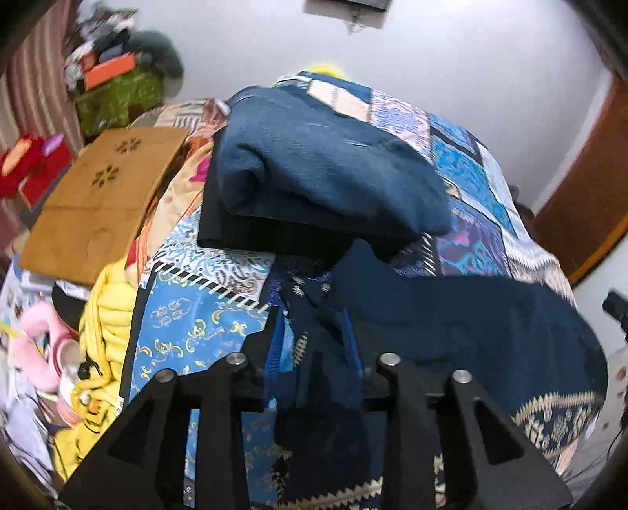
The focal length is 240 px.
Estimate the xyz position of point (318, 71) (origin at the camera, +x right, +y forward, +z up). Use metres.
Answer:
(0.020, 1.027, 0.976)

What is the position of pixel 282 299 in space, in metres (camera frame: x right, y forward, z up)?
(-0.033, 0.240, -0.046)

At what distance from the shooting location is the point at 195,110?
66.8cm

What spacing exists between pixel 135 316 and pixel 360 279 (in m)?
0.215

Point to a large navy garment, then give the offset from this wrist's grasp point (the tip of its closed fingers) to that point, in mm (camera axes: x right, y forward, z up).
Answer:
(462, 313), offset (133, 52, -18)

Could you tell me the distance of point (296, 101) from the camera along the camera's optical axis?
0.266m

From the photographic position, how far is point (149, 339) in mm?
176

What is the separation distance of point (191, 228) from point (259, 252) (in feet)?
0.275

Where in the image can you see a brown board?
(97, 196)

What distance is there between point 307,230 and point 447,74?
1414 mm

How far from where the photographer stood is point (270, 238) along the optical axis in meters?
0.235

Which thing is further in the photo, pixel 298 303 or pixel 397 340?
pixel 298 303

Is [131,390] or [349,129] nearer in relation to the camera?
[131,390]

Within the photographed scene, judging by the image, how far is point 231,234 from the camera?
0.750ft

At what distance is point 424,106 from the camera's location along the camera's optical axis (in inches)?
43.91

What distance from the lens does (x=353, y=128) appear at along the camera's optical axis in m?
0.301

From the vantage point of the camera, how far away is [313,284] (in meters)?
0.229

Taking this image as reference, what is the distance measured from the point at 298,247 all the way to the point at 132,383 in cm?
22.8
